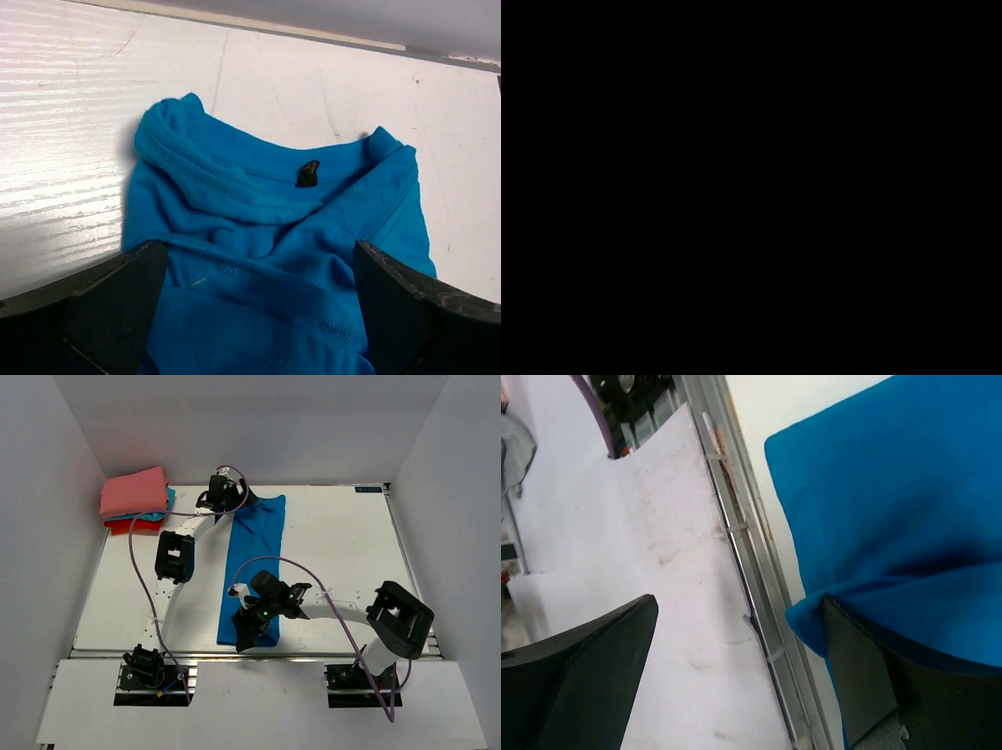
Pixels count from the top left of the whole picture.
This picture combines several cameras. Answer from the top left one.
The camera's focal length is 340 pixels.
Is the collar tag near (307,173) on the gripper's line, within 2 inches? yep
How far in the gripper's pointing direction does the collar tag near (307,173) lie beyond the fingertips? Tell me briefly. 2.1 inches.
